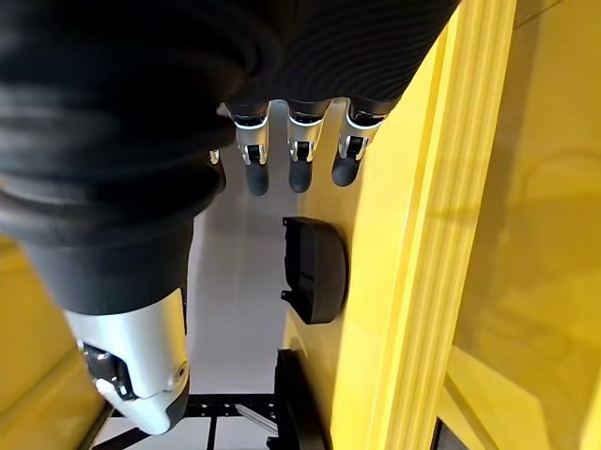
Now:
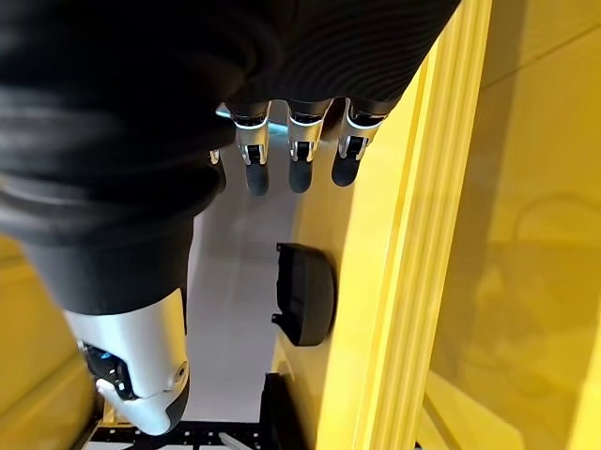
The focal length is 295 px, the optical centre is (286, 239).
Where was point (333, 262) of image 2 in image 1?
[344, 235]
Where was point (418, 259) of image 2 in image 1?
[441, 226]
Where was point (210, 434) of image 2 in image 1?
[227, 406]
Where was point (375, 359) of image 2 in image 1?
[392, 338]
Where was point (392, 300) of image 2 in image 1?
[412, 274]
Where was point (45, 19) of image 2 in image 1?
on the gripper
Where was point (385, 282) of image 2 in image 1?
[403, 254]
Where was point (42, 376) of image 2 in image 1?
[52, 362]
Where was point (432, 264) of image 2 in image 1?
[457, 232]
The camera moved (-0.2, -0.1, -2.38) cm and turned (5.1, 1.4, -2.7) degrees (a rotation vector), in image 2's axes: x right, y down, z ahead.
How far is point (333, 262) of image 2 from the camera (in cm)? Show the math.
In image 1: (344, 235)
Lens distortion: small
With the camera's turn undone = (344, 235) rotated by (-5.1, -1.4, 2.7) degrees = (336, 264)
Parallax in x = 336 - 333 = 3 px, too small to triangulate
Estimated depth ~ 32.6 cm
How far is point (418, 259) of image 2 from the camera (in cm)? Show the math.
In image 1: (441, 226)
Lens distortion: small
With the camera's turn undone = (441, 226) rotated by (-5.1, -1.4, 2.7) degrees = (432, 259)
Parallax in x = 432 - 418 = 14 px
Pixels from centre = 432 - 286 = 146 px
Depth = (focal length * move right - pixels from centre * move ahead) / parallax = (295 * (-0.2) - 146 * (-2.38)) / 14 = (-59 - (-347.48)) / 14 = 288.48 / 14 = 20.6 cm
